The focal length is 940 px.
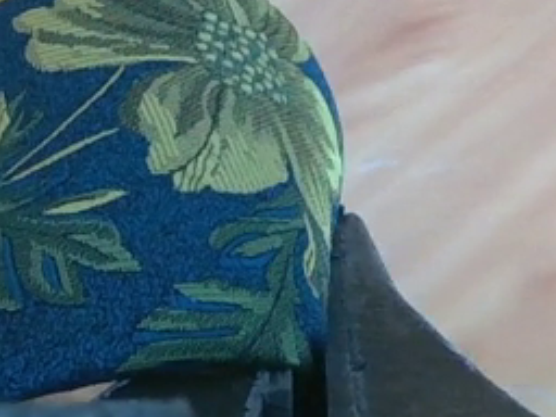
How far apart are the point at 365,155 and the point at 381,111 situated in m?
0.014

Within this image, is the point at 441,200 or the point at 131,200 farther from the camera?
the point at 441,200

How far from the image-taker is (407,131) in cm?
29.3

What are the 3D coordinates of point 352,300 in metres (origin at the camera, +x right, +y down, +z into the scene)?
(0.008, 0.010, 0.104)

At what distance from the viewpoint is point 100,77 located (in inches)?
4.23

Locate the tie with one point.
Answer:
[35, 194]

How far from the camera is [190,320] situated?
9.4cm

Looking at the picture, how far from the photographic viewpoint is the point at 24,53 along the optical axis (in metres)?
0.110

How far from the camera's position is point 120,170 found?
3.97 inches

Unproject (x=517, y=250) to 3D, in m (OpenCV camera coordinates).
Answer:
(0.082, 0.014, 0.319)

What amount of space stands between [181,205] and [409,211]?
204 mm

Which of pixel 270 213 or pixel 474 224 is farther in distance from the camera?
pixel 474 224

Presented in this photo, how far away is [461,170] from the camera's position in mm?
304

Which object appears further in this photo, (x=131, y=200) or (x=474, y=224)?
(x=474, y=224)

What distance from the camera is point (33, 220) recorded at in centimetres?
9.9

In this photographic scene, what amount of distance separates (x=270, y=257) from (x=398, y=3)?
20.1cm

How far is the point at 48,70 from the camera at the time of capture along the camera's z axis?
4.27 inches
